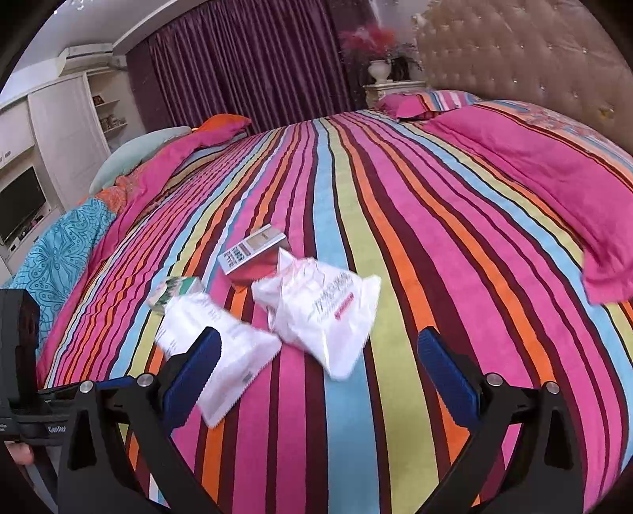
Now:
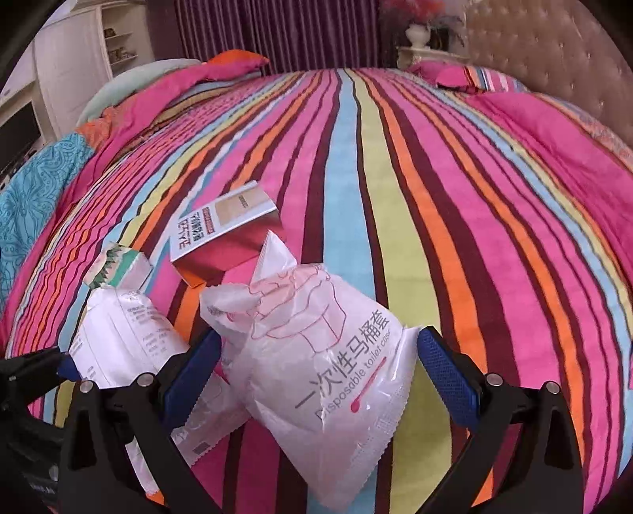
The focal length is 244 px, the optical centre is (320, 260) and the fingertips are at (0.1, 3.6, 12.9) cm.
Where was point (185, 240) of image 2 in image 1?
[232, 261]
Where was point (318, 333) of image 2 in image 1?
[312, 284]
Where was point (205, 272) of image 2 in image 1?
[246, 281]
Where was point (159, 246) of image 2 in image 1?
[207, 273]
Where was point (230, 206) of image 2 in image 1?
[256, 240]
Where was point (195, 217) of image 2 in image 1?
[234, 249]
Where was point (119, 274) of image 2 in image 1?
[183, 291]
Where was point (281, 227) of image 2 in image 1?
[290, 249]
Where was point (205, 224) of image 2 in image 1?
[243, 251]
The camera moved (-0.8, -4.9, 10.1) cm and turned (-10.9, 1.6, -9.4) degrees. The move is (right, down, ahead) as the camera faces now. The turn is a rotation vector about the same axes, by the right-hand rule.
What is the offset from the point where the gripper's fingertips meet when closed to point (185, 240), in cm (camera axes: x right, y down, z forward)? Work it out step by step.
Same point in image 1: (232, 261)
Lens distortion: too large to triangulate
Depth by eye ≈ 14.6 cm
Right of the camera ≈ -9.1 cm
Down from the camera ≈ -1.4 cm
From the fingertips = (right, down, depth) - fingertips = (-9.1, -1.4, 14.6) - (0.1, 3.6, 12.9) = (-9.2, -5.0, 1.7) cm
Between the fingers? no
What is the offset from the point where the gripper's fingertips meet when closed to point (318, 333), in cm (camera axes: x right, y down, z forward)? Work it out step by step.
Same point in image 1: (312, 284)
Lens distortion: small
Corrected for the turn = (312, 284) rotated by (10.9, -1.6, 9.4) degrees = (305, 235)
Shift in y = 235 - 333 = -98 px
Pixels from centre = 235 - 260 = -25 px
Depth = (focal length × move down - pixels from centre × move ahead) / shift = (244 × (-4.9) - (-25) × 10.1) / (-98) = (-1195.6 - (-252.5)) / (-98) = -943.1 / (-98) = 9.6 cm
Right of the camera = (x - centre x) × depth / focal length = (318 - 320) × 9.6 / 244 = -0.1 cm
Down from the camera = (y - centre y) × depth / focal length = (333 - 260) × 9.6 / 244 = 2.9 cm
From the fingertips = (right, down, depth) - fingertips = (-0.1, 2.9, 9.6) - (0.1, 3.6, 12.9) = (-0.2, -0.7, -3.3) cm
Between the fingers? maybe
